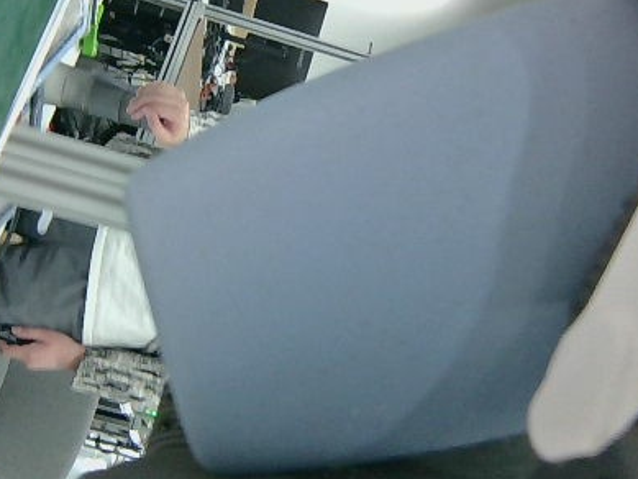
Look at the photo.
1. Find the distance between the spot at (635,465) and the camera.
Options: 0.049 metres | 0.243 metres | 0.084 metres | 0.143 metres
0.084 metres
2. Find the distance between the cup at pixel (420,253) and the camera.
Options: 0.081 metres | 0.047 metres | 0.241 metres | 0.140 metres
0.140 metres
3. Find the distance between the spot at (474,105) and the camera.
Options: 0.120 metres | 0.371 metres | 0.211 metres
0.120 metres
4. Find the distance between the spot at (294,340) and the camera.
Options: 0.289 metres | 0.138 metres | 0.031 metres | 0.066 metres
0.138 metres
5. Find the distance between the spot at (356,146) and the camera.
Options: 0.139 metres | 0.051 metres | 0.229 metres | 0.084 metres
0.139 metres
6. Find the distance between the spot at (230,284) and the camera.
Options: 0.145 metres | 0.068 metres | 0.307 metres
0.145 metres
